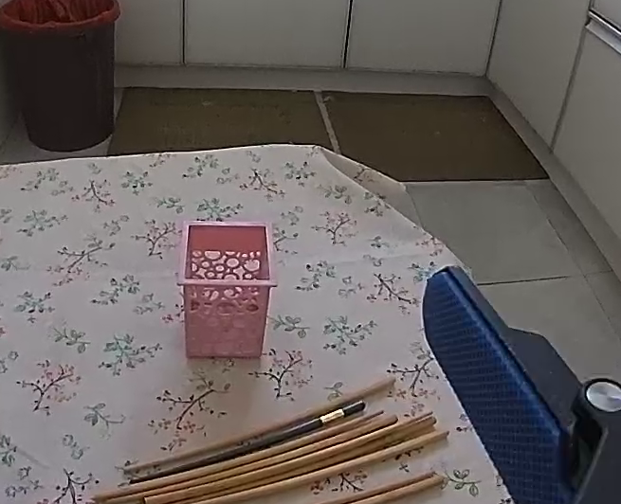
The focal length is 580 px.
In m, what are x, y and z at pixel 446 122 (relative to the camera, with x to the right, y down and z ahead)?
(0.352, -0.313, 1.444)

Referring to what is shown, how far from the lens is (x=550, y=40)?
3.823 ft

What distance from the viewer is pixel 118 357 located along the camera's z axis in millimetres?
501

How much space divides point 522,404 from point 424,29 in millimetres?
1443

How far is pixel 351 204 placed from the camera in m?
0.709

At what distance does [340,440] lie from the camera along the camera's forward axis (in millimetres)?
464

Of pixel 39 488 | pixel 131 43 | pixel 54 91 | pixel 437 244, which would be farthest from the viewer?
pixel 131 43

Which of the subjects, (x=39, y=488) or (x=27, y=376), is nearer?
(x=39, y=488)

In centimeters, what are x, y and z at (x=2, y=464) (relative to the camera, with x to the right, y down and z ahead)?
(-22.7, 18.2, 39.6)

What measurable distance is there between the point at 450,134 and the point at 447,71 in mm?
202

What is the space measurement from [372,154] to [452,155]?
0.196 m

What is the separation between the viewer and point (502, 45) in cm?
138.9

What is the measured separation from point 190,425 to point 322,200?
1.115 feet

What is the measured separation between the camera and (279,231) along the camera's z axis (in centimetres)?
66.0

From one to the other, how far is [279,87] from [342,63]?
0.582 ft

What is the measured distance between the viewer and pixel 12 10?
104.9 centimetres

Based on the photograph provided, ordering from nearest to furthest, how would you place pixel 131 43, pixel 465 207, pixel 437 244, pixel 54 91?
pixel 437 244 → pixel 54 91 → pixel 465 207 → pixel 131 43

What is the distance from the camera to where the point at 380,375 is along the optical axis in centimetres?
52.6

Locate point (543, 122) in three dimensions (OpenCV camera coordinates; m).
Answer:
(0.540, -0.262, 1.241)

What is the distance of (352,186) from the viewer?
72.4cm

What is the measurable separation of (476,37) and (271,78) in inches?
21.89

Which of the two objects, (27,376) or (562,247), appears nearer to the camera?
(27,376)

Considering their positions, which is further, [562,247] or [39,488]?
[562,247]
